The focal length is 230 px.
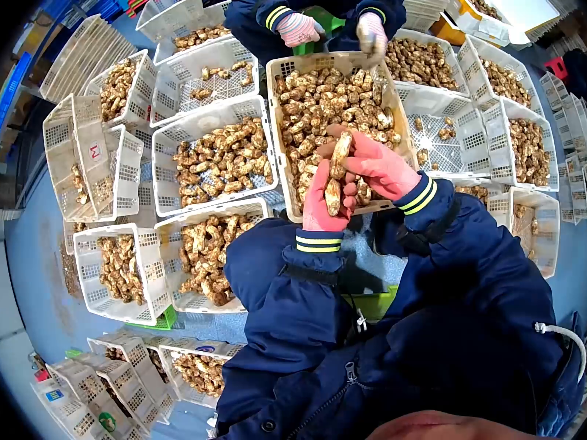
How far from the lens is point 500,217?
55.9 cm

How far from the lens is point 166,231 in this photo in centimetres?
76.4

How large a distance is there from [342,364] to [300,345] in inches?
3.79

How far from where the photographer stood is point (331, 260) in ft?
1.06

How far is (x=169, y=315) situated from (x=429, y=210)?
1025 mm

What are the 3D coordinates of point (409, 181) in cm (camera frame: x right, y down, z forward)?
(16.7, -5.6, 29.3)

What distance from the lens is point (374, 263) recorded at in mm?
838

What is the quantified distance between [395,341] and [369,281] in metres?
0.91

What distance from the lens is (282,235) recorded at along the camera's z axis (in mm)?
400

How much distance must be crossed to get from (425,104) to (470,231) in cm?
74.4

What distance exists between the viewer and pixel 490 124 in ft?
1.81

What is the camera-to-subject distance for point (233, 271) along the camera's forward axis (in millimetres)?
382

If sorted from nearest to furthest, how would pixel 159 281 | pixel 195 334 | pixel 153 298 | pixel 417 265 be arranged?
pixel 417 265, pixel 153 298, pixel 159 281, pixel 195 334

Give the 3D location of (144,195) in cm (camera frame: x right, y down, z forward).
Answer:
(-67.0, -10.9, 84.8)

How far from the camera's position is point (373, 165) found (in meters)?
0.29

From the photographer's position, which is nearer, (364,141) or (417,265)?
(364,141)

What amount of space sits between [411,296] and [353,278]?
25.85 inches

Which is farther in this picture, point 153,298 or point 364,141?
point 153,298

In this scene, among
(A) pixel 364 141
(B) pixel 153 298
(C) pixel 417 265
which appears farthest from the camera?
(B) pixel 153 298

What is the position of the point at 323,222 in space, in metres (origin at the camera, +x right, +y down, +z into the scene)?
(0.045, 0.004, 0.335)

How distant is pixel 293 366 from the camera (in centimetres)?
26.9

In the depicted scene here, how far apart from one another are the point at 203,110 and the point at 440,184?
78.5 cm
